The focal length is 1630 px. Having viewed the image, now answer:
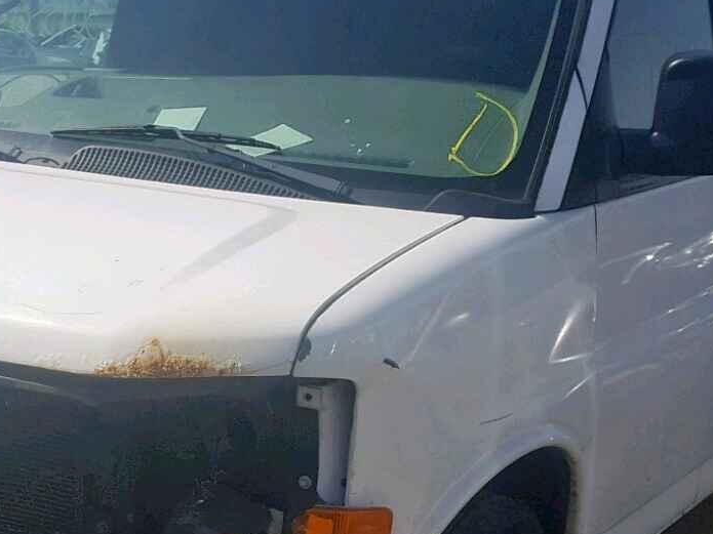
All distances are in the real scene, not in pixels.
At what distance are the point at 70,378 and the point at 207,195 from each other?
0.75m

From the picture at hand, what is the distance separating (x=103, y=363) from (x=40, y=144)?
117 centimetres

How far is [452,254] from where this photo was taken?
129 inches

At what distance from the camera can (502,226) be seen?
351cm

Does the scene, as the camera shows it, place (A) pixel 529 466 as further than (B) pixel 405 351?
Yes

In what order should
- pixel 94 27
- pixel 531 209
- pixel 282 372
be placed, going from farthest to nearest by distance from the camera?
pixel 94 27 > pixel 531 209 > pixel 282 372

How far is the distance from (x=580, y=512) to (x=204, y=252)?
4.25 ft

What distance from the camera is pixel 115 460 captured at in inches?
118

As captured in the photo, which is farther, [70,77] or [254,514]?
[70,77]

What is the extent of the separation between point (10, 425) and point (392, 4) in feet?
5.03

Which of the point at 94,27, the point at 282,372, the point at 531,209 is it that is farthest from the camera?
the point at 94,27

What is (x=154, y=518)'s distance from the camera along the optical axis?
304 centimetres

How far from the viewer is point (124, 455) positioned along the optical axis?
2998 millimetres

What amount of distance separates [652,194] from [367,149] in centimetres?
84

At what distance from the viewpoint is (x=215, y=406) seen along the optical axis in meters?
3.01

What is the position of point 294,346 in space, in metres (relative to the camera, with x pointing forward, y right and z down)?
(2.89, -0.11, 0.14)

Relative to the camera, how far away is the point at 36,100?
4147mm

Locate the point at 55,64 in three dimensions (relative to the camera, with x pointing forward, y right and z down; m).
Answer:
(4.30, -0.79, -0.54)

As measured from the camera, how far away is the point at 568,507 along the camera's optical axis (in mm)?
3912

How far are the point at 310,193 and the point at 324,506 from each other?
0.85m

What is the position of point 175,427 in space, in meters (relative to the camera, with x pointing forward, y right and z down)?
(3.01, -0.33, 0.30)

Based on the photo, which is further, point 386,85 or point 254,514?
point 386,85

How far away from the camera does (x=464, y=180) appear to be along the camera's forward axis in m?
3.64
